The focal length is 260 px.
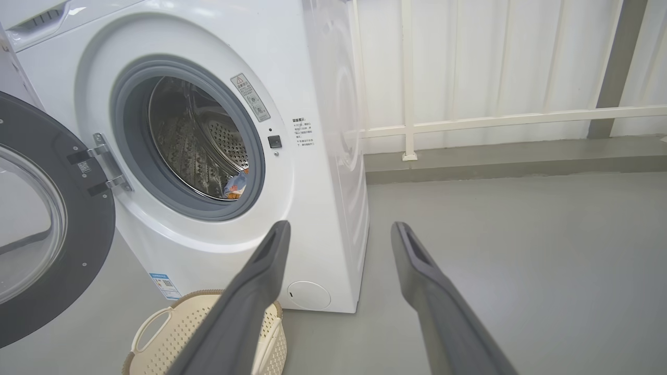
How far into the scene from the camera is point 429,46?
113.1cm

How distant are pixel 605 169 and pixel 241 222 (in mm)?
1488

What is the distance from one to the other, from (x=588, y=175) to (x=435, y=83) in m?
0.779

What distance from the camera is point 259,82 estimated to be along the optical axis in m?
0.414

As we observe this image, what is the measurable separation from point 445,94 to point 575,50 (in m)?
0.534

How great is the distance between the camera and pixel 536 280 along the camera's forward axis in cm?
66.3

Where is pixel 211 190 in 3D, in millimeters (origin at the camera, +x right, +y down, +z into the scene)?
(-379, -55, 804)

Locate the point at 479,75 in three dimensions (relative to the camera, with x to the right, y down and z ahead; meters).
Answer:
(0.673, -0.604, 1.145)

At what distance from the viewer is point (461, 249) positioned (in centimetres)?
81.5

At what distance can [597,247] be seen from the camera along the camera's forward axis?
2.355ft

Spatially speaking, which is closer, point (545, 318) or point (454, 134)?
point (545, 318)

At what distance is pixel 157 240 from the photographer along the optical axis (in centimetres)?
64.7

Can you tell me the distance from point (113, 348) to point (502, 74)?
173.3 cm

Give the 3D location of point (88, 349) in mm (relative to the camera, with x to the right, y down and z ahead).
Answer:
(-697, 406, 698)

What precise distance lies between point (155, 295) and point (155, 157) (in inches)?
20.37

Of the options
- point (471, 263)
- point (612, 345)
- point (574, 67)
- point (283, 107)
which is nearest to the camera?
point (283, 107)

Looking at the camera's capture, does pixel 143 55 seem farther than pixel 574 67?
No

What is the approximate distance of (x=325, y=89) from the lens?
43.7cm

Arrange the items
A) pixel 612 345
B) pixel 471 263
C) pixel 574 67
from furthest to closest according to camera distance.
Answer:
pixel 574 67
pixel 471 263
pixel 612 345

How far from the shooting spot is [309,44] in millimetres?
365

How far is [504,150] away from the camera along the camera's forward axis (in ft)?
4.140

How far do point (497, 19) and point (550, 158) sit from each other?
638mm
